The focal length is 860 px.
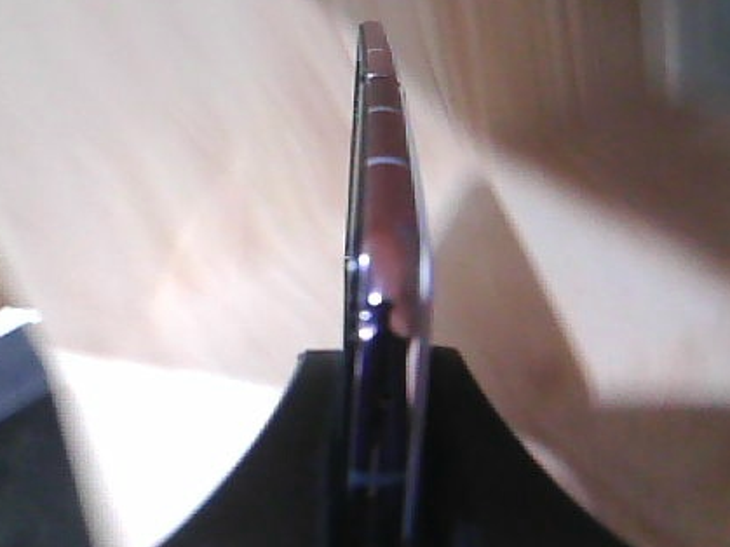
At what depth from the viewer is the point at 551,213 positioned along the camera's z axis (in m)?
0.348

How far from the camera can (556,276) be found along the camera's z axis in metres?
0.314

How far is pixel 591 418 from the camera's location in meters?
0.255

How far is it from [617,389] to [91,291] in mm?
196

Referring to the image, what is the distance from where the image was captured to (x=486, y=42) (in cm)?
37.7

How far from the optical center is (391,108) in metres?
0.115

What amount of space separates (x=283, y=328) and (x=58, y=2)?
0.458 ft

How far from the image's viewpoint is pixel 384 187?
0.097 meters

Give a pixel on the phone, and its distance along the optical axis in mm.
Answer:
(387,246), 90 mm

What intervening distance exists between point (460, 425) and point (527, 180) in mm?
289

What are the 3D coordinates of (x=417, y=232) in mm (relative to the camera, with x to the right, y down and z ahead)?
(6, -4, 92)

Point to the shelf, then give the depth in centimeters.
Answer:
(657, 333), 27.6 centimeters

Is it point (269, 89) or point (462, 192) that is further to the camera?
point (462, 192)

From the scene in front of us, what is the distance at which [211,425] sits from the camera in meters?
0.292

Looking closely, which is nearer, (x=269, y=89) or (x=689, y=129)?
(x=269, y=89)

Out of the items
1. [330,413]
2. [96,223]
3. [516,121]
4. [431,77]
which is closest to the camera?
[330,413]

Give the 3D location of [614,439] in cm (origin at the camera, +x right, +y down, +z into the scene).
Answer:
(7.0, 4.7, 24.8)

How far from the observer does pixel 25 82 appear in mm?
293

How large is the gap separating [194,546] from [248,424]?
21.8cm
